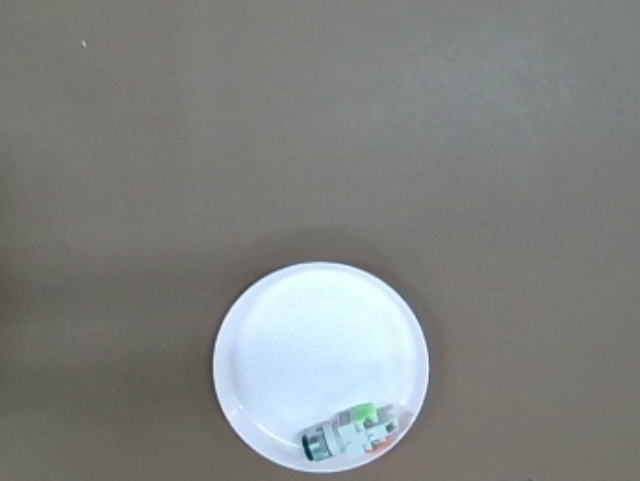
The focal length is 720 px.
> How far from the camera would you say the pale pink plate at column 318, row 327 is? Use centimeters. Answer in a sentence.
The pale pink plate at column 318, row 327 lies at roughly 62 cm from the camera.
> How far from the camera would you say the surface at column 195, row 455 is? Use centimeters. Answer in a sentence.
The surface at column 195, row 455 lies at roughly 64 cm from the camera.
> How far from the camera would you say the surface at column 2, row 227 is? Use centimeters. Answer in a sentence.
The surface at column 2, row 227 lies at roughly 63 cm from the camera.
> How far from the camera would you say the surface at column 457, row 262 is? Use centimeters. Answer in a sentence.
The surface at column 457, row 262 lies at roughly 61 cm from the camera.
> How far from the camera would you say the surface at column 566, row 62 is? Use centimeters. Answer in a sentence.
The surface at column 566, row 62 lies at roughly 59 cm from the camera.
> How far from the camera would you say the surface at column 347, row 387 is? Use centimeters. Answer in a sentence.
The surface at column 347, row 387 lies at roughly 63 cm from the camera.
